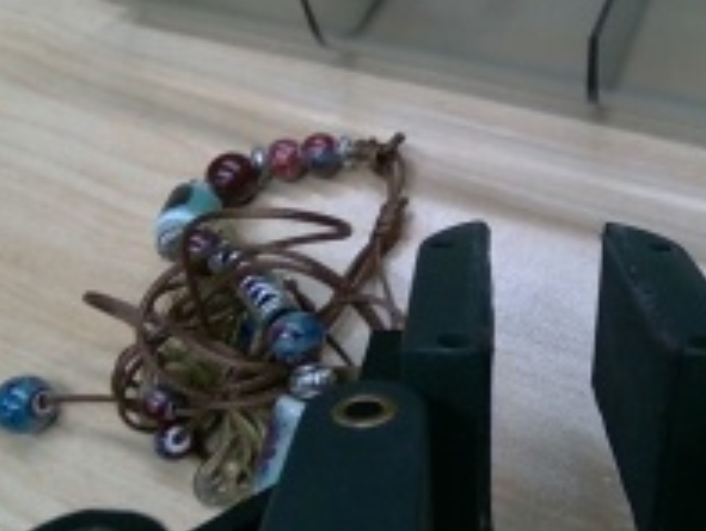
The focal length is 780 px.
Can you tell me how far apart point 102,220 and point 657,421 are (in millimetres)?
127

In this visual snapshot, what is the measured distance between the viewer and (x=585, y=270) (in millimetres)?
136

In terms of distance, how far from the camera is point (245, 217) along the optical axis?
0.507 ft

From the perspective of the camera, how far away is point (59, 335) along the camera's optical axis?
0.510ft

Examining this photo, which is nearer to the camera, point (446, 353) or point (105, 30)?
point (446, 353)

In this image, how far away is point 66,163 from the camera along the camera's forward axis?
18.0cm

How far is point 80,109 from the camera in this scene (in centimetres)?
18.8

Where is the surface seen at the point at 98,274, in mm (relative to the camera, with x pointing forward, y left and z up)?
(161, 48, -2)

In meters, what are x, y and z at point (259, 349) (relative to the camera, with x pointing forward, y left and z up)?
(0.124, 0.014, -0.013)

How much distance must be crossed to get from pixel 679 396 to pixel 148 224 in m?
0.121

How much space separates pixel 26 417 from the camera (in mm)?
141

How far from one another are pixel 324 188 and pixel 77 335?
54 millimetres

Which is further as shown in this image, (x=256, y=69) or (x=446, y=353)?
(x=256, y=69)

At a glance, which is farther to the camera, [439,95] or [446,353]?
[439,95]

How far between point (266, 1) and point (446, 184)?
2.16 inches

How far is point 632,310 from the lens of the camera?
81 millimetres

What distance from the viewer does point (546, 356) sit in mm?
129

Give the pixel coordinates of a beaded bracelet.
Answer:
(234,328)
